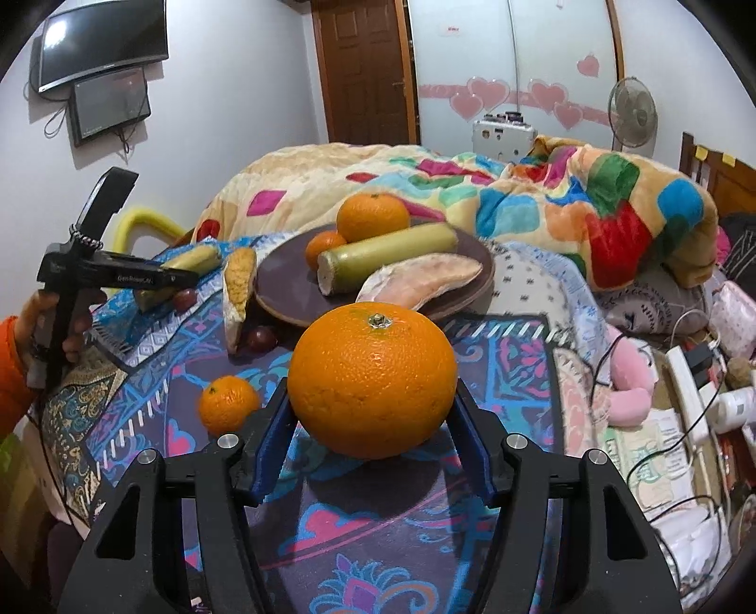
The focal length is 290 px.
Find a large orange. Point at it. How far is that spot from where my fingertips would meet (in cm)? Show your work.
Where the fingertips would meet: pixel (372, 393), depth ≈ 12.9 cm
Large orange: pixel (371, 370), depth ≈ 8.2 cm
Ahead = object depth - fingertip depth = 8.2 - 12.9 = -4.7 cm
Right of the fingertips ≈ -0.1 cm
Down from the fingertips ≈ -2.0 cm
Total distance = sqrt(ahead^2 + right^2 + down^2) = sqrt((-4.7)^2 + (-0.1)^2 + (-2.0)^2) = 5.1 cm
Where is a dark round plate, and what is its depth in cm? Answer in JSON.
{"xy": [287, 291], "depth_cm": 22.3}
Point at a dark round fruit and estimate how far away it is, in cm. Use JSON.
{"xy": [261, 339], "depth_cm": 17.9}
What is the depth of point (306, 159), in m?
0.73
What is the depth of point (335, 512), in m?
0.10
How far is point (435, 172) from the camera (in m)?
0.81
